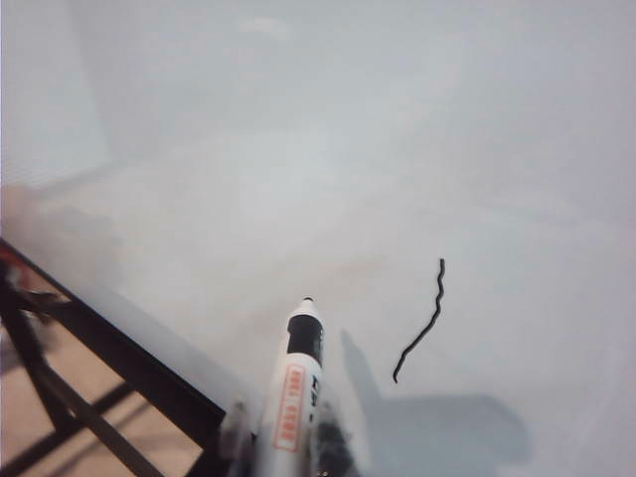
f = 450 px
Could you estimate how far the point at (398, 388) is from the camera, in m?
0.254
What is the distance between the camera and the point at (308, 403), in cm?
10.9
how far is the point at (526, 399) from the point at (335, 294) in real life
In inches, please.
4.2
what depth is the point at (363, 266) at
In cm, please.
23.4
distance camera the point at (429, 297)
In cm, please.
21.4
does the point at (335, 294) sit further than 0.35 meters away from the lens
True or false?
False
